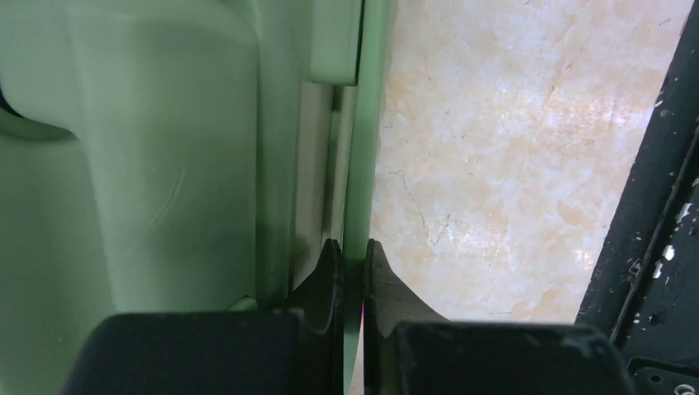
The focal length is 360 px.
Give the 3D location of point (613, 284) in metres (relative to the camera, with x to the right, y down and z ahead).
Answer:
(0.210, 0.071, 0.287)

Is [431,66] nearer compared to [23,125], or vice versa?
[23,125]

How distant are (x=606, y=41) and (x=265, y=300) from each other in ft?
0.866

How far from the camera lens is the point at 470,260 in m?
0.308

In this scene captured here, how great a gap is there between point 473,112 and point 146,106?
23.9 cm

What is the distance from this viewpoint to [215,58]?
0.077 meters

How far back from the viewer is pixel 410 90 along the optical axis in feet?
0.897

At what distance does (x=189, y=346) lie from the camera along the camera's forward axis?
0.104 ft

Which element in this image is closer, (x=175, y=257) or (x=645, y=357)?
(x=175, y=257)

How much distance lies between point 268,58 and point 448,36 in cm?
20.4

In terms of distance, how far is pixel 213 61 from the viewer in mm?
76

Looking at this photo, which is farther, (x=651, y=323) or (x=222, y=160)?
(x=651, y=323)

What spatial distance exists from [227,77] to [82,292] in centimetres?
7.7

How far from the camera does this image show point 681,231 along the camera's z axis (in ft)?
0.837

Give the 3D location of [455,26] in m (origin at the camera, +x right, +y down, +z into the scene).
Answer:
(0.071, -0.121, 0.251)

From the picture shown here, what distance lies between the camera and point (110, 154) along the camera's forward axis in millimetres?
76

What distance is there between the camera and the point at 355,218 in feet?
0.390

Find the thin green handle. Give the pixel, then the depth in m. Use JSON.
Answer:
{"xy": [365, 123], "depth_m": 0.113}
